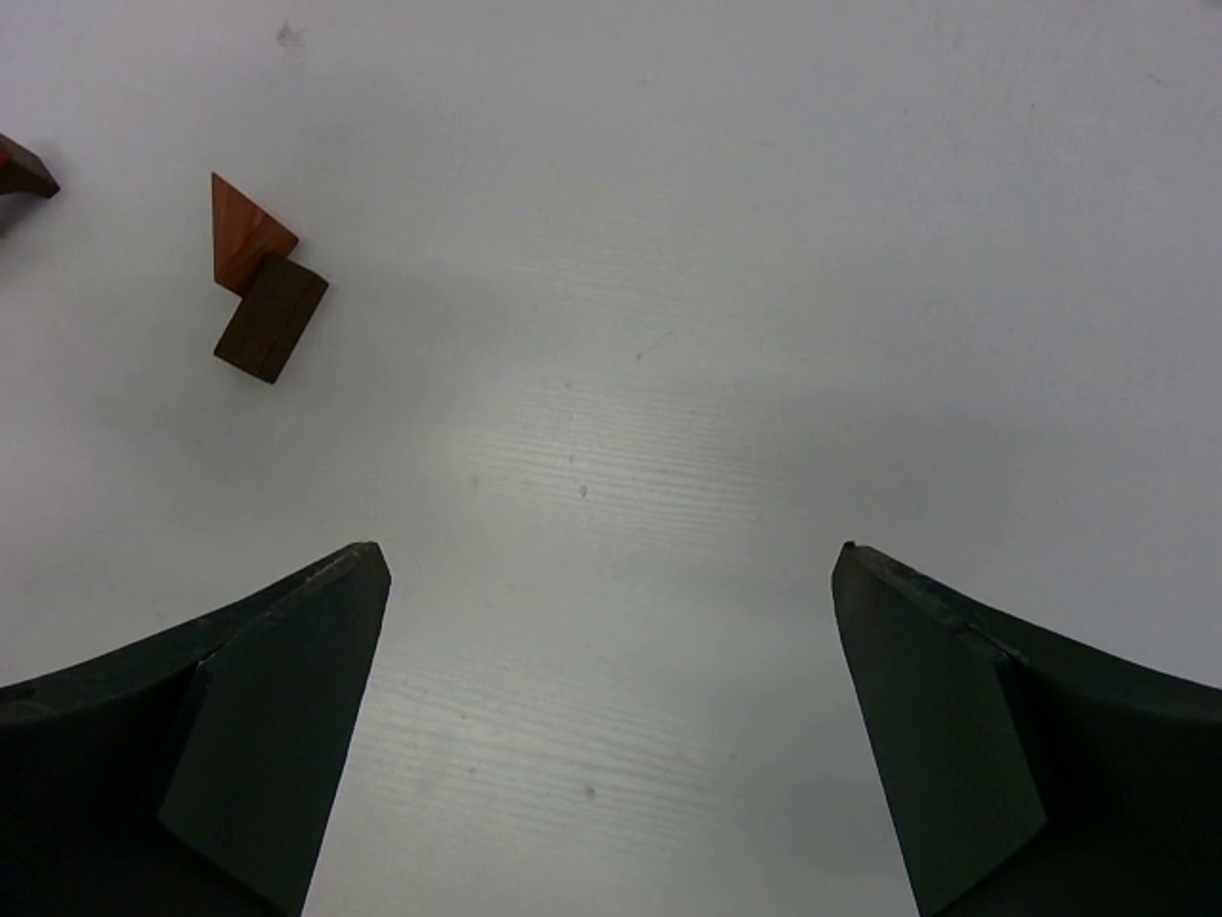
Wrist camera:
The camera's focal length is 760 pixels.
The physical width of the block at (273,314) comes out to 3.2 cm.
The overall length of the block at (273,314) works out to 5.8 cm.
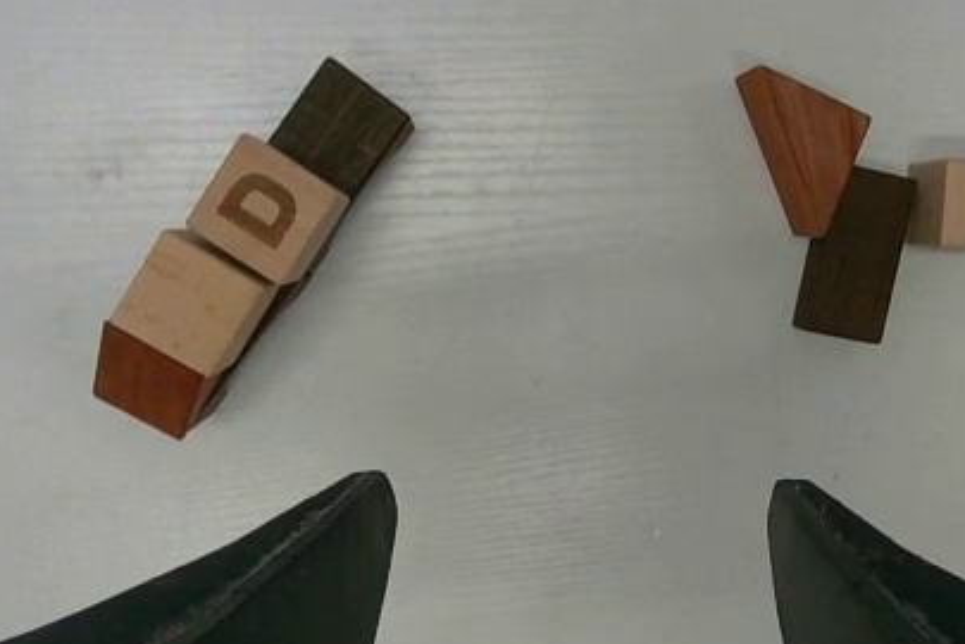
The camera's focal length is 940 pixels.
The physical width of the dark brown block at (849,265) comes out to 3.2 cm.
The overall length of the dark brown block at (849,265) works out to 5.8 cm.
